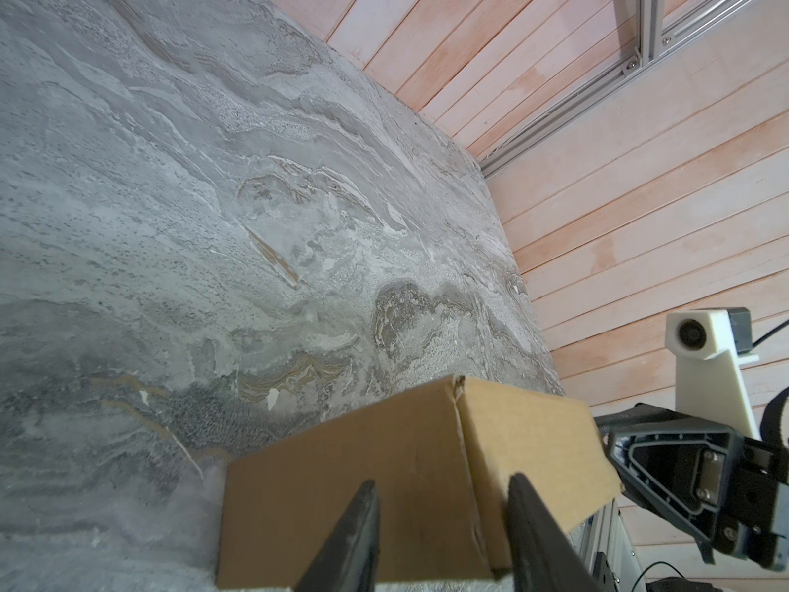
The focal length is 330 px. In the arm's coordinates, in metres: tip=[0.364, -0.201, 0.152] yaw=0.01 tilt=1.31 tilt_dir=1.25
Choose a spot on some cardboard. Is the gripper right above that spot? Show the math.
Cardboard: at (440, 442)
Going straight down, the gripper lands at: (444, 490)
Offset right in the image ≈ -0.003 m
Offset up in the image ≈ 0.012 m
Image right, in the arm's axes = (cos(yaw), sin(yaw)) = (cos(0.01), sin(0.01)) = (1.000, 0.010)
Image up, in the arm's axes = (-sin(yaw), cos(yaw)) = (-0.010, 1.000)
Move = offset right · image right + offset up · image up = -0.003 · (1.000, 0.010) + 0.012 · (-0.010, 1.000) = (-0.003, 0.012) m
Target = tip + move = (0.364, -0.201) + (-0.003, 0.012) = (0.361, -0.189) m
Length of the move = √((-0.003)² + 0.012²) = 0.012 m
Lined up (within 0.02 m)? 0.012 < 0.02, so yes
